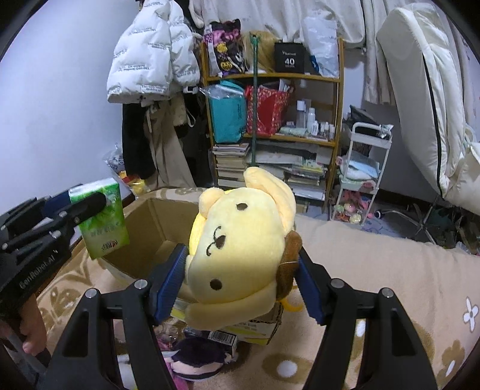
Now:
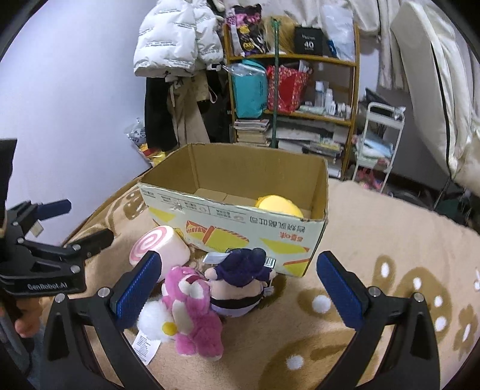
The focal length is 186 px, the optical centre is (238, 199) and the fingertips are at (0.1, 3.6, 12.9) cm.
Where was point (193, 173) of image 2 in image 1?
[158, 229]
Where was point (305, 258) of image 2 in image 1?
[265, 338]
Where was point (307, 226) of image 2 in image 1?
[258, 325]
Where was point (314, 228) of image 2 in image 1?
[266, 326]
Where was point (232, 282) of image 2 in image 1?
[189, 364]
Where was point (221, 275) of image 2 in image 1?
[178, 359]
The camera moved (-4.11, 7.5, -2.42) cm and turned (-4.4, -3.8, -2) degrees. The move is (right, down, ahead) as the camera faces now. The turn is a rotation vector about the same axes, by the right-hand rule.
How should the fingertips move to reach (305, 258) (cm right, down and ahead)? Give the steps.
In image 1: (265, 338)
Lens distortion: too large to triangulate
Estimated depth ≈ 19.6 cm
Right of the camera ≈ 7.7 cm
Down from the camera ≈ 6.8 cm
Offset = (right, down, depth) - fingertips = (7.7, 6.8, 19.6) - (0.1, 3.6, 12.9) = (7.6, 3.2, 6.7) cm
If I closed now, would that point be between the fingertips? no
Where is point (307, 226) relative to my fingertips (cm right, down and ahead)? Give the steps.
In image 1: (258, 325)
Lens distortion: too large to triangulate
Estimated depth ≈ 16.5 cm
Right of the camera ≈ 6.4 cm
Down from the camera ≈ 2.6 cm
Offset = (right, down, depth) - fingertips = (6.4, 2.6, 16.5) - (0.1, 3.6, 12.9) = (6.3, -1.0, 3.6) cm
If I closed now, would that point be between the fingertips? no
